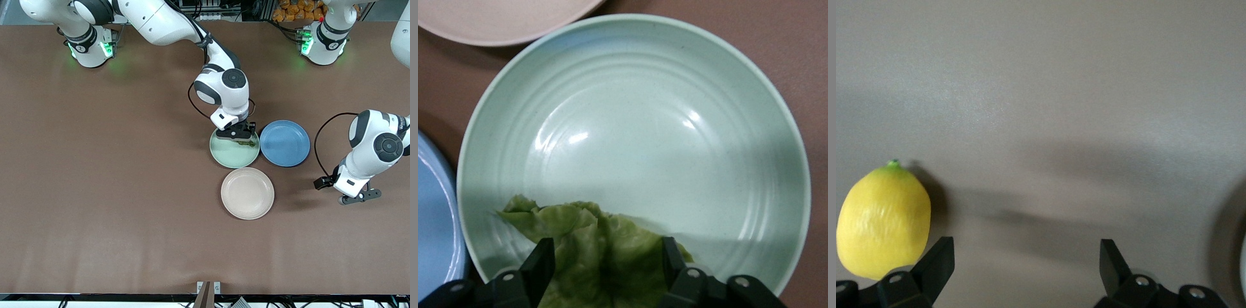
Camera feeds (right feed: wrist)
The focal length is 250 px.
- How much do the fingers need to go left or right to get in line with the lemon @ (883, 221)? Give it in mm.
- Something like 102mm left.
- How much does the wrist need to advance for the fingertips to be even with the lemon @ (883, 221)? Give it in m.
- Estimated 0.010m.
